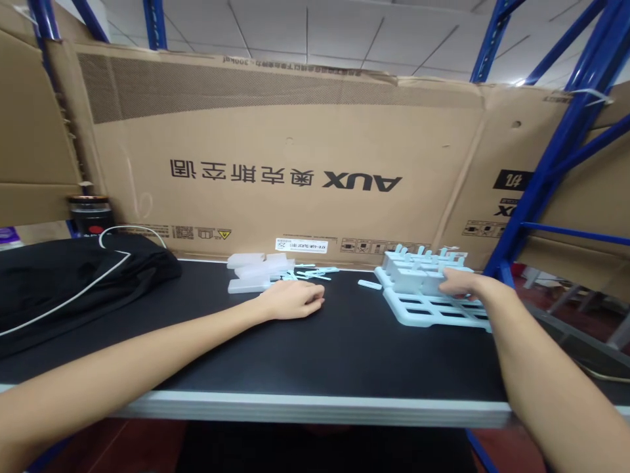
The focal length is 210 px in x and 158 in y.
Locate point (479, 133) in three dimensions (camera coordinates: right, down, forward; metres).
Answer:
(0.374, -0.312, 0.488)

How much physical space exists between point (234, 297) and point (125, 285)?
19.9 centimetres

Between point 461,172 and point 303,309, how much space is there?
557 millimetres

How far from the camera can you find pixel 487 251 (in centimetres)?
62.2

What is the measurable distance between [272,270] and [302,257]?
116 mm

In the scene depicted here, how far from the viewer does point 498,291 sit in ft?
1.057

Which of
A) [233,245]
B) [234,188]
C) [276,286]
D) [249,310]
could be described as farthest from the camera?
[233,245]

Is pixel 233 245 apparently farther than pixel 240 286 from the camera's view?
Yes

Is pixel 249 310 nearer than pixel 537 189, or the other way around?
pixel 249 310

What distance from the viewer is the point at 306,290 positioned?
0.375 m

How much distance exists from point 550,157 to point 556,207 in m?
0.158

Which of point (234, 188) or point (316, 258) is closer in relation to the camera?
point (234, 188)

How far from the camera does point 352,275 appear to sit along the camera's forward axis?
0.573 m

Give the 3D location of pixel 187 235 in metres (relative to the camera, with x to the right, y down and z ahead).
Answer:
(-0.352, -0.004, 0.565)

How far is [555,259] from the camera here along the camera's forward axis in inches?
21.81

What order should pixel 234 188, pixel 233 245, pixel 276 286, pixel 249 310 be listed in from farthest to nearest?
pixel 233 245 → pixel 234 188 → pixel 276 286 → pixel 249 310

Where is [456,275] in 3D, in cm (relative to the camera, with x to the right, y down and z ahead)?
(26.1, 9.6, 39.6)

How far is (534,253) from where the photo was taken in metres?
0.584

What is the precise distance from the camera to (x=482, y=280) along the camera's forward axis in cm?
34.8

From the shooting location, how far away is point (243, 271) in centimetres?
48.2

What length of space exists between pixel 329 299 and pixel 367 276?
196 millimetres

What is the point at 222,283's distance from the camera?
529mm

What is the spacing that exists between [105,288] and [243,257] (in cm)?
26.7
